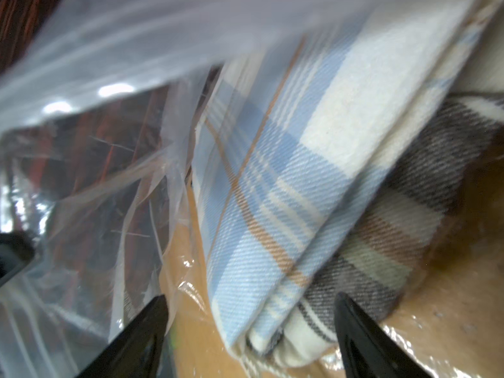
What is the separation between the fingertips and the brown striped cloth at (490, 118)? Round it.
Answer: 13 cm
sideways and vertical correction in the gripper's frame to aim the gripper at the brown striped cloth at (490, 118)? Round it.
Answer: right 10 cm, then up 7 cm
